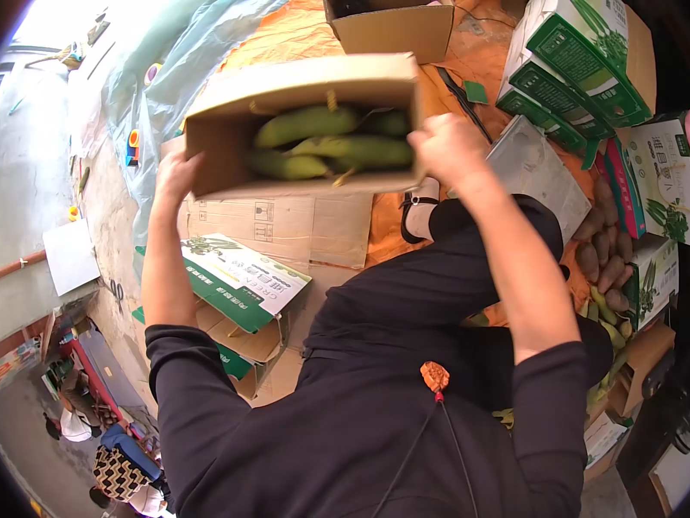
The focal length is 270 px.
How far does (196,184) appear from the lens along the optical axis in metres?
0.359

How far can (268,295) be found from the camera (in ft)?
1.854

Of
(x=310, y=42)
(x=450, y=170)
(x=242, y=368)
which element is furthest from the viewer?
(x=310, y=42)

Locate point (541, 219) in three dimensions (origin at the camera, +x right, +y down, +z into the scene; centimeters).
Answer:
(25.4, -5.0, 27.0)

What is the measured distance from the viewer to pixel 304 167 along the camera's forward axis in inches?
18.53

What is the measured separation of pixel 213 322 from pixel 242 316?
222 mm

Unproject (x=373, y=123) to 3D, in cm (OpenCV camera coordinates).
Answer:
(5.1, -24.7, 43.4)

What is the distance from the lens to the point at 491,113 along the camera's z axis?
1.833ft

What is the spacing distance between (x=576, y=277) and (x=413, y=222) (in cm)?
61.7

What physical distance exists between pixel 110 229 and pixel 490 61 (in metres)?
1.726

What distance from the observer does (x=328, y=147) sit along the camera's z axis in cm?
44.4

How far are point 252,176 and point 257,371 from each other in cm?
44.7

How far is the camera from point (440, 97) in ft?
1.923

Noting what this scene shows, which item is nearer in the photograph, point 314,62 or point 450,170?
point 450,170

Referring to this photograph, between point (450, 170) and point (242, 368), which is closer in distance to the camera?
point (450, 170)

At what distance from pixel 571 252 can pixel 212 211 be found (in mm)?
1170

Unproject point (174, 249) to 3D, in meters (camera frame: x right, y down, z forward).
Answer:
(-0.234, -0.013, 0.308)

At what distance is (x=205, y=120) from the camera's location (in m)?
0.335

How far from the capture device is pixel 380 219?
27.84 inches

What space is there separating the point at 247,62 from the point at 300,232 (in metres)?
0.604

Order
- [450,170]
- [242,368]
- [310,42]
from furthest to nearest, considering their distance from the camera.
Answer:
1. [310,42]
2. [242,368]
3. [450,170]

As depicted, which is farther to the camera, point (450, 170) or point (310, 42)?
point (310, 42)

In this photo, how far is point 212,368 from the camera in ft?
0.826
